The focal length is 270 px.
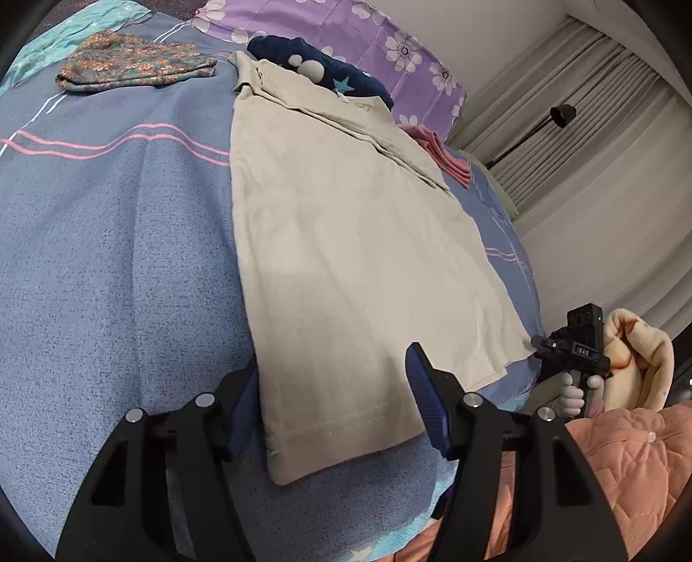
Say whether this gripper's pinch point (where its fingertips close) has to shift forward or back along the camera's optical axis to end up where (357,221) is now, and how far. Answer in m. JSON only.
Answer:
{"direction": "forward", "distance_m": 0.069}

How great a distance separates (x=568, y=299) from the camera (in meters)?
1.024

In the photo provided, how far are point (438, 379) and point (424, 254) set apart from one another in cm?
16.7

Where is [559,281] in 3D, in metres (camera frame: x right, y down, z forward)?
(1.139, -0.003, 1.060)

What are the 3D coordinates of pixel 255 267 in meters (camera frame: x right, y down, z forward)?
(-0.041, -0.007, 0.121)

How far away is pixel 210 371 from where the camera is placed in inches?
3.64

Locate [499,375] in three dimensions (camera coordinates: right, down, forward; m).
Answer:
(0.147, 0.087, 0.208)

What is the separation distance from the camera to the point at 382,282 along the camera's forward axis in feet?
0.578

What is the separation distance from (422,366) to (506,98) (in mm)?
2008

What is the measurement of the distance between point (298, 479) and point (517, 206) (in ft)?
5.333

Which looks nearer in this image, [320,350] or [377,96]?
[320,350]

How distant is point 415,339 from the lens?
16.2 cm

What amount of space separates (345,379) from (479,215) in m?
0.589

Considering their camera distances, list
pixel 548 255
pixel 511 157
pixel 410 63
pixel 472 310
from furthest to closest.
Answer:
1. pixel 511 157
2. pixel 548 255
3. pixel 410 63
4. pixel 472 310

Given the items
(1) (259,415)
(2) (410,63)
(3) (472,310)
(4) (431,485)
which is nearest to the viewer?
(1) (259,415)

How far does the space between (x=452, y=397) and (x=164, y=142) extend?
20.3 cm

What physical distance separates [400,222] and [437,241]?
5.9cm

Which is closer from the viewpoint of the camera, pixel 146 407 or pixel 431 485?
pixel 146 407

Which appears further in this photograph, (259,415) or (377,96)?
(377,96)

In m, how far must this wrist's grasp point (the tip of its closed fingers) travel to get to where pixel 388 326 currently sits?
0.037

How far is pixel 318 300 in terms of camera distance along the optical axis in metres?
0.132

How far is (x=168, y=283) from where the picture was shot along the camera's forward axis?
3.74 inches

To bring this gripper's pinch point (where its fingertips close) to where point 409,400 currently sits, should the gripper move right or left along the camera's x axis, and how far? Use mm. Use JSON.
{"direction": "right", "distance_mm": 37}

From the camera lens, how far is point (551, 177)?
3.474ft

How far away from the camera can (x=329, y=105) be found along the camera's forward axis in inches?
14.02

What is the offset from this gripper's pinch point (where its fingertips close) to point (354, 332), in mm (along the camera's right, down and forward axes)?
(6, -9, 5)

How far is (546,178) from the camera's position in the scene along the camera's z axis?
1.088 m
